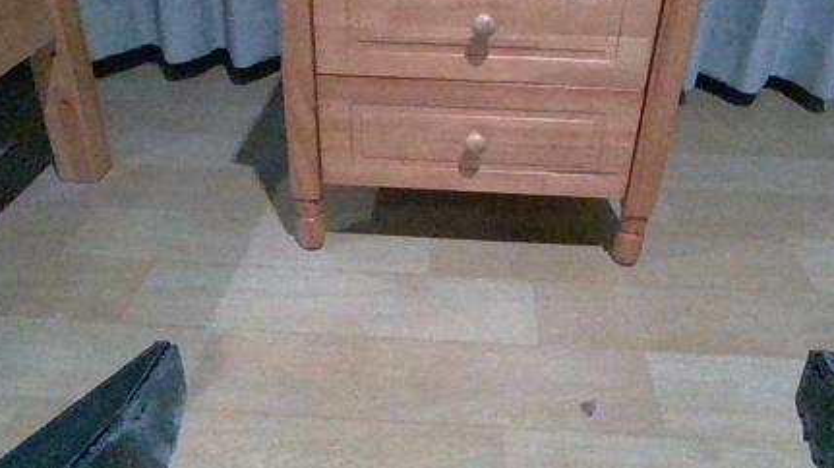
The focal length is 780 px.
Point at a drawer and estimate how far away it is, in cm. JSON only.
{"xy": [455, 14], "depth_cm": 81.4}
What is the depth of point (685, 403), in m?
0.777
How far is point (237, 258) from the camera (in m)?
1.000
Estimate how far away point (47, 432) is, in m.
0.080
